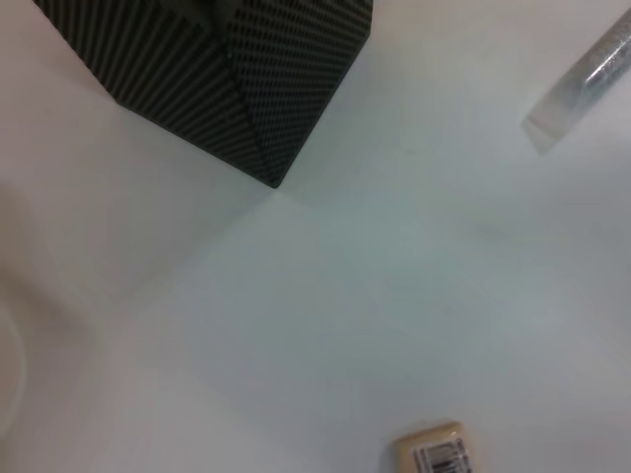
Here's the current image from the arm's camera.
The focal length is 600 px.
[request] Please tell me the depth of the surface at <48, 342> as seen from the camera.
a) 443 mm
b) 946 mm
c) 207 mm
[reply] c
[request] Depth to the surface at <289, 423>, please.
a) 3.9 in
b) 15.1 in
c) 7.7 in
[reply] c
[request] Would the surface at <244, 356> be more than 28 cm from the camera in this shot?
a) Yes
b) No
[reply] b
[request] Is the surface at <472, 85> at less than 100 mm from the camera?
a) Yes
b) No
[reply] b
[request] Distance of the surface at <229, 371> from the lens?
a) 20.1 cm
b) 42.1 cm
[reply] a
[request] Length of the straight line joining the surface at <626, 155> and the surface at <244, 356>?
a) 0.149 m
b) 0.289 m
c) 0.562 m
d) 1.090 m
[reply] a
